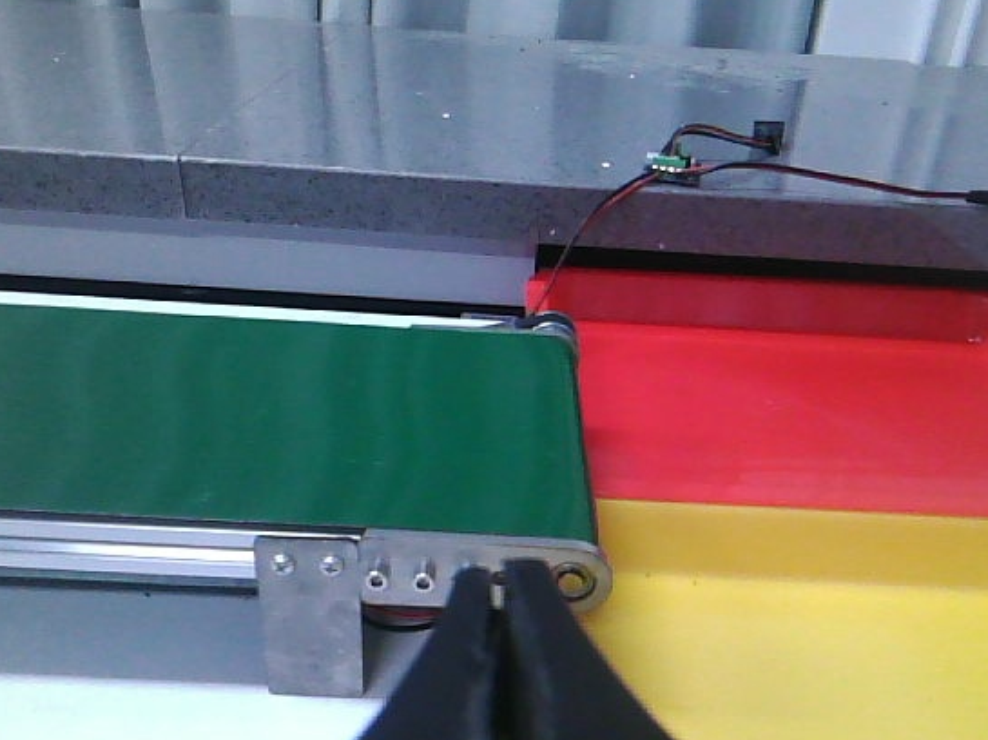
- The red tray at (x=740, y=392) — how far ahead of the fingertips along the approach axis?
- That'd be 388 millimetres.
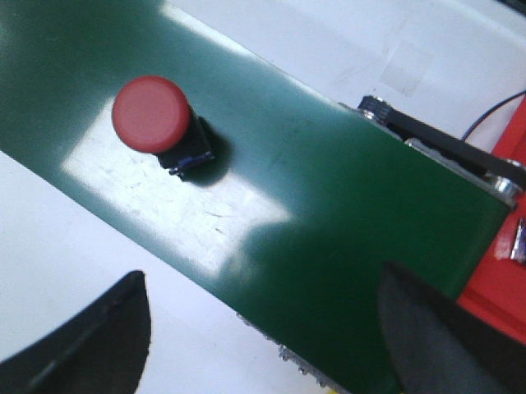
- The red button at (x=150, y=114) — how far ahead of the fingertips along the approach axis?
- That'd be 77 millimetres.
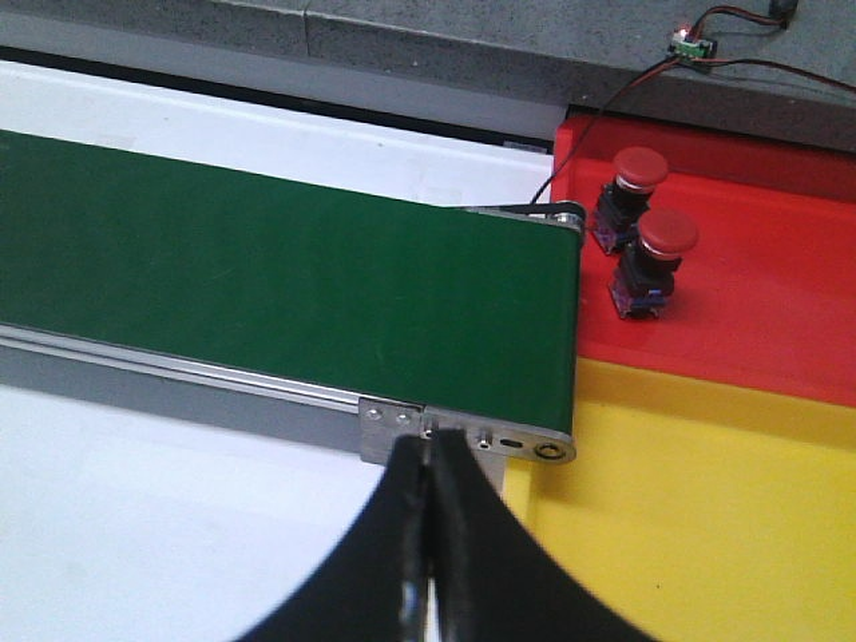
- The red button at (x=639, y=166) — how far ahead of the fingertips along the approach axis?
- That'd be 365 millimetres.
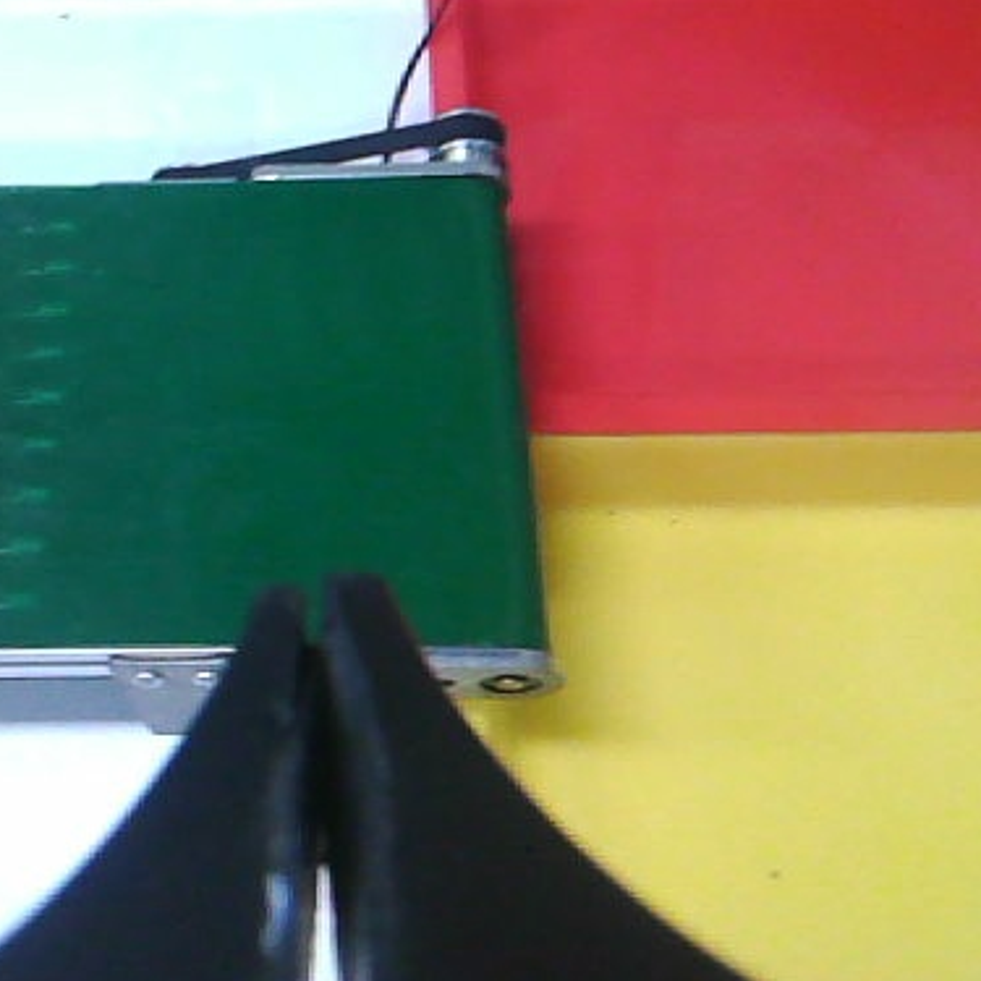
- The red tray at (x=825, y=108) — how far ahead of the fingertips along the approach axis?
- That'd be 393 millimetres.
